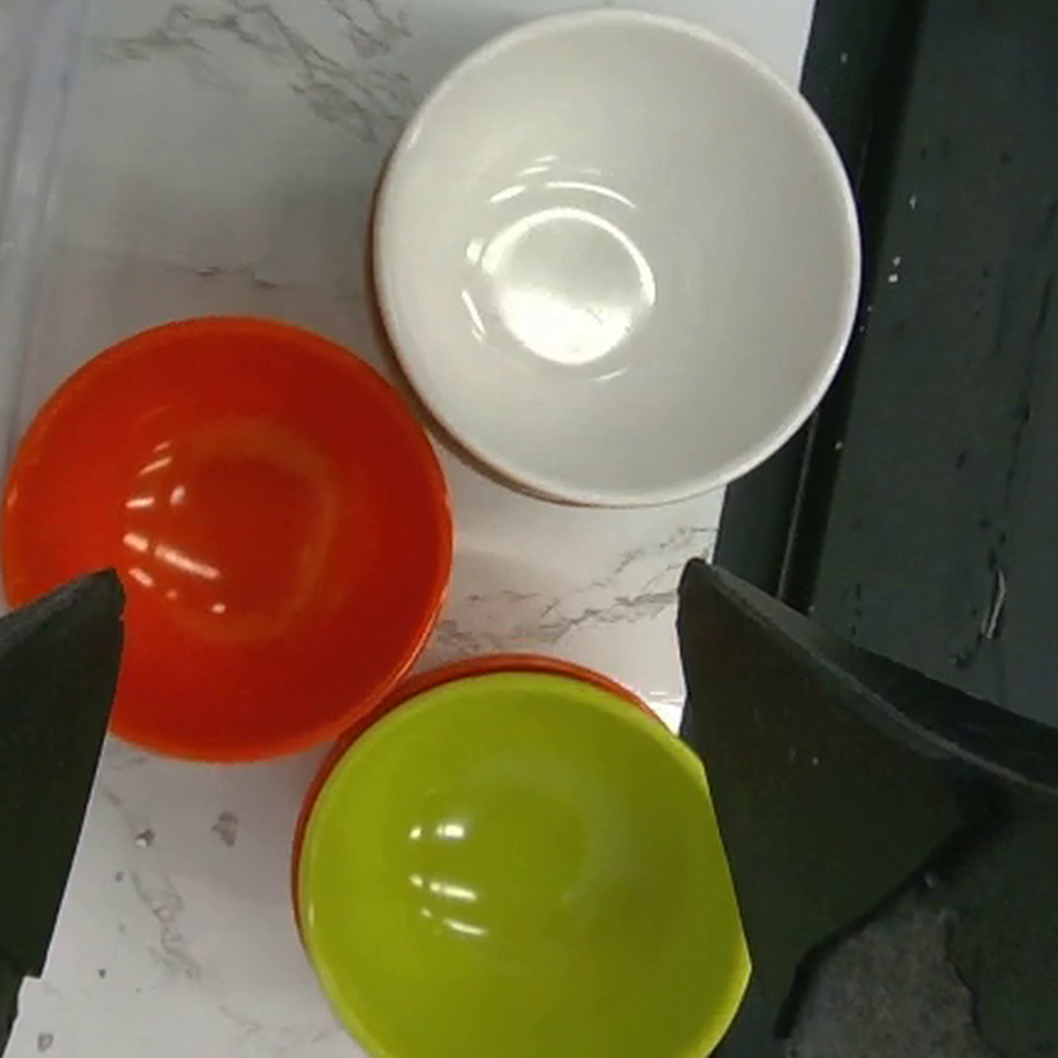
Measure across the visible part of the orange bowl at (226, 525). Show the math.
Real size ~ 10.9 cm
Edges: (92, 361), (368, 703)
Size in pixels = sqrt((368 - 92)**2 + (703 - 361)**2) = 439 px
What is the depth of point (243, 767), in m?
0.300
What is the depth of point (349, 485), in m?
0.264
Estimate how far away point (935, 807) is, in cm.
7.6
